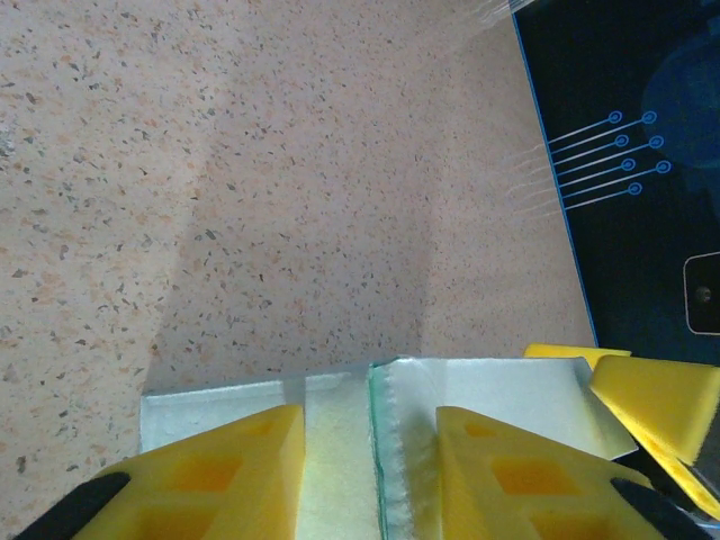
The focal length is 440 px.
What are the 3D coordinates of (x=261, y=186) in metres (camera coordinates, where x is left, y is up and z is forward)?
(0.047, 0.040, 0.209)

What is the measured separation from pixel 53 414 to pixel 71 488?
0.073ft

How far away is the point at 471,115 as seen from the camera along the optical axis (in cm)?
44.2

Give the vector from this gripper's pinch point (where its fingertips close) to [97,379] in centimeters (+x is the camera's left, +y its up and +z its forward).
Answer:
(8.5, -0.1, 4.5)

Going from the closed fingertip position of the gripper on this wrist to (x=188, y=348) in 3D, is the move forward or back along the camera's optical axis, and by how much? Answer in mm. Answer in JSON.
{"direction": "forward", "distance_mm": 70}

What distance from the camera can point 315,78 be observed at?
0.849 feet

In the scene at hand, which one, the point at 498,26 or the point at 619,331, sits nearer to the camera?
the point at 498,26

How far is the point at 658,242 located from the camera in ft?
1.980

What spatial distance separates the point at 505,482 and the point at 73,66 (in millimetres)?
184

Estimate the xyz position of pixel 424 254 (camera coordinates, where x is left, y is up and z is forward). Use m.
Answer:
(-0.046, 0.010, 0.309)

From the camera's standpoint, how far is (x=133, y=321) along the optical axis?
5.92 inches

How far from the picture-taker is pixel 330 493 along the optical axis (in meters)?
0.090

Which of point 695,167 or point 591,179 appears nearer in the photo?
point 695,167

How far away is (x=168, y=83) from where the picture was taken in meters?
0.182

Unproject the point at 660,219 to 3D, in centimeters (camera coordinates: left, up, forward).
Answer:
(-41.7, 6.9, 60.1)

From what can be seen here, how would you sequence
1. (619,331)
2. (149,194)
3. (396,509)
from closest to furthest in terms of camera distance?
(396,509) < (149,194) < (619,331)

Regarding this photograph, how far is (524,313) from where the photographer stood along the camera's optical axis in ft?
1.418

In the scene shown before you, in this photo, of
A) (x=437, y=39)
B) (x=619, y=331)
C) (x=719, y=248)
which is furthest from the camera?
(x=619, y=331)

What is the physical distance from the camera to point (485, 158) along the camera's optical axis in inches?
17.44

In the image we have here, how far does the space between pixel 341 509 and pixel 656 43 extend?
75.5 cm

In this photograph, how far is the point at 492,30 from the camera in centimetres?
56.8

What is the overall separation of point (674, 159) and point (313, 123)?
57.4 cm

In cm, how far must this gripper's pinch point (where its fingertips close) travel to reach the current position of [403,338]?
17.7

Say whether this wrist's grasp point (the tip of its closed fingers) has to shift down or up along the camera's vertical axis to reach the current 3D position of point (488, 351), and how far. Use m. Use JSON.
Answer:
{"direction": "down", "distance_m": 0.032}

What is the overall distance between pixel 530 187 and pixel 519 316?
199 millimetres

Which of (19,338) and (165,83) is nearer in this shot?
(19,338)

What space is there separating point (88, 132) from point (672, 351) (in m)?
0.704
